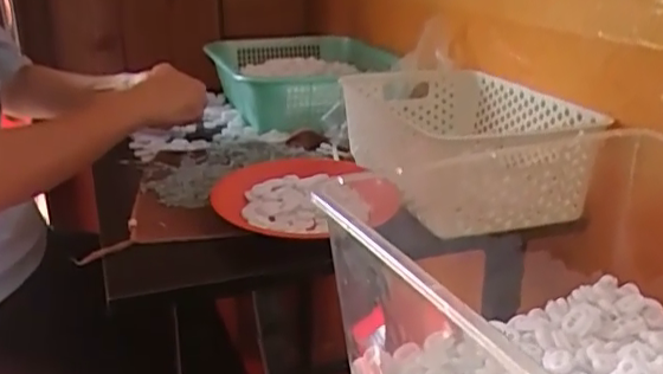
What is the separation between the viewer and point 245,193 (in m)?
0.716

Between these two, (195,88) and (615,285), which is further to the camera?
(195,88)

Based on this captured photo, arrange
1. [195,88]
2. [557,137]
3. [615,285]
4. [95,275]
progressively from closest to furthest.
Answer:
[615,285], [95,275], [557,137], [195,88]

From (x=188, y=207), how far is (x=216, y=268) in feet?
0.515

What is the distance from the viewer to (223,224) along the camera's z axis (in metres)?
0.663

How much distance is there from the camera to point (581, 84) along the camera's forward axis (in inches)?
35.50

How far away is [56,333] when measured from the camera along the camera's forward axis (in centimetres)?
68.9

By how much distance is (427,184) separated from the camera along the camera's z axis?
701mm

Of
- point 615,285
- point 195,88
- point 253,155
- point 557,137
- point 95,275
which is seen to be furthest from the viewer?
point 253,155

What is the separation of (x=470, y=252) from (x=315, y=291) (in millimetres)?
246

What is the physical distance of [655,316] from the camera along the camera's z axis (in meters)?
0.500

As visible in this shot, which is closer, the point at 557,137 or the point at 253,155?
the point at 557,137

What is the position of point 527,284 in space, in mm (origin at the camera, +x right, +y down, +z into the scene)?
(205, 102, 703)

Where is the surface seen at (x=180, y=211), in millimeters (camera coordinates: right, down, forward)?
(-160, 26, 713)

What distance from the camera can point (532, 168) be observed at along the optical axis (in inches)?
27.55

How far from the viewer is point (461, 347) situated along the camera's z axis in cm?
47.2

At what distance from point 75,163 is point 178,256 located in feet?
0.652

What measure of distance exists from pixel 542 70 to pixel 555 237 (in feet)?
0.938

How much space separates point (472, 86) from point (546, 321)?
52.1cm

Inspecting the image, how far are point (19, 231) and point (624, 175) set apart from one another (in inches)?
27.56

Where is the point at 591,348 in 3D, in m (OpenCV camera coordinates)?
(0.179, 0.111, 0.461)

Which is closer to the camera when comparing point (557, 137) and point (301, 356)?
point (557, 137)

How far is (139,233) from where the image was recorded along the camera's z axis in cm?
67.1
